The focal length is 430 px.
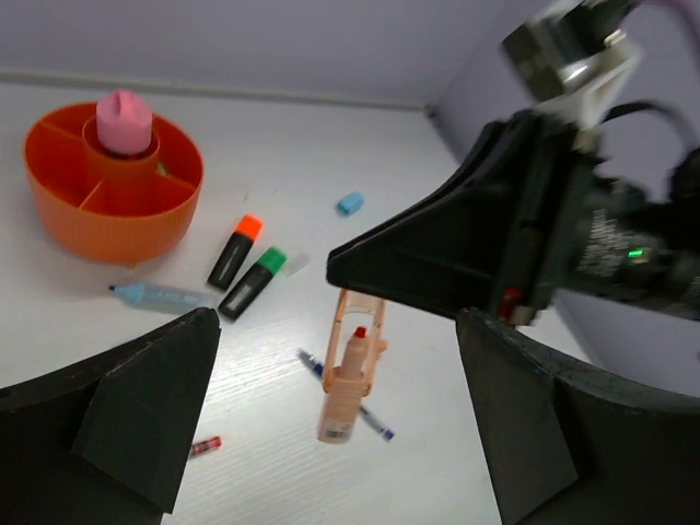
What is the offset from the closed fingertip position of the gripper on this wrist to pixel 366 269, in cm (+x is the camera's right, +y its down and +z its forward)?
(1.2, -1.6, 5.8)

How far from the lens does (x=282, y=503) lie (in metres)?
0.383

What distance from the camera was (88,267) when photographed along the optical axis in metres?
0.421

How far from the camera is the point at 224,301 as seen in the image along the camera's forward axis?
45.5 cm

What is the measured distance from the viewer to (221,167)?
0.568 metres

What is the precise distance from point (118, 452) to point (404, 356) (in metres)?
0.461

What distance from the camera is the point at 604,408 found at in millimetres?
62

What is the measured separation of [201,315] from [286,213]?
45.0cm

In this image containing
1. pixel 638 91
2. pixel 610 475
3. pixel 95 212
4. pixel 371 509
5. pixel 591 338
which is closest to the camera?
pixel 610 475

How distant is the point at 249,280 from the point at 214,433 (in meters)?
0.163

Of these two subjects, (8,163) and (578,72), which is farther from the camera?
(8,163)

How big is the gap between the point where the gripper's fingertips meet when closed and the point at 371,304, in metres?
0.074

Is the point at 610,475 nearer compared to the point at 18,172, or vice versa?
the point at 610,475

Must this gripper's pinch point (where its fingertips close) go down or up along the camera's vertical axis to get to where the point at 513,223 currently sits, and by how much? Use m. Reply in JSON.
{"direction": "up", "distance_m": 0.036}

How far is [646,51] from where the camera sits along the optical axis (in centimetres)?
60.5

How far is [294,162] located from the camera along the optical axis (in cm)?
63.5

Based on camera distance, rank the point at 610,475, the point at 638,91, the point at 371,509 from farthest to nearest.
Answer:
the point at 638,91, the point at 371,509, the point at 610,475

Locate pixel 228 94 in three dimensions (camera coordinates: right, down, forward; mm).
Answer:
(-195, -271, 664)

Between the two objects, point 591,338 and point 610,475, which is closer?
point 610,475

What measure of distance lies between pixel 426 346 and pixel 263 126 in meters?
0.404

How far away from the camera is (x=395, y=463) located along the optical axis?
449 mm

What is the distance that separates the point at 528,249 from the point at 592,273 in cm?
3.8

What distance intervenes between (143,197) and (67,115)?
0.331 ft

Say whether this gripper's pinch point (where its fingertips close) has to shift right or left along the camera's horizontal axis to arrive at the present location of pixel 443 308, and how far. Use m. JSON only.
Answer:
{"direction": "right", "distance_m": 0.049}

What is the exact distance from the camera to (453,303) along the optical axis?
206 mm

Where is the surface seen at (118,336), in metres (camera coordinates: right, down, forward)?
(-0.220, 0.063, 0.399)

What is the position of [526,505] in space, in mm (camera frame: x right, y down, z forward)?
(37, 51, 91)
